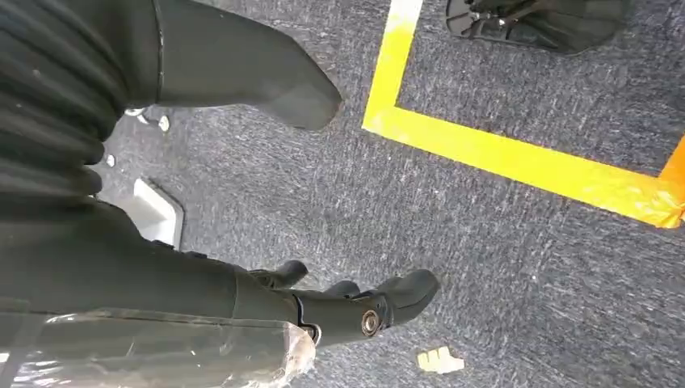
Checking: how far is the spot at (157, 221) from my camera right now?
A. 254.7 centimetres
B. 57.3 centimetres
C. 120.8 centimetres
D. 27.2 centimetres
C. 120.8 centimetres
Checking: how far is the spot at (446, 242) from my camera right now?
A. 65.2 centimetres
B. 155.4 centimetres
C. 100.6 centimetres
A. 65.2 centimetres
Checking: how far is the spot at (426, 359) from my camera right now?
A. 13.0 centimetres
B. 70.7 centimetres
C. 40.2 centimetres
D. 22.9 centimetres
B. 70.7 centimetres
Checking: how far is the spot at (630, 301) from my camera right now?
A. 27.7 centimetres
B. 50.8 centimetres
B. 50.8 centimetres
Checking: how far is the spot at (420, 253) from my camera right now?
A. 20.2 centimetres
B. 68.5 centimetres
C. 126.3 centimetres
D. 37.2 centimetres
B. 68.5 centimetres
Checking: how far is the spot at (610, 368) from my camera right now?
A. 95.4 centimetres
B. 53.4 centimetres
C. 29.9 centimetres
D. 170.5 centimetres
B. 53.4 centimetres
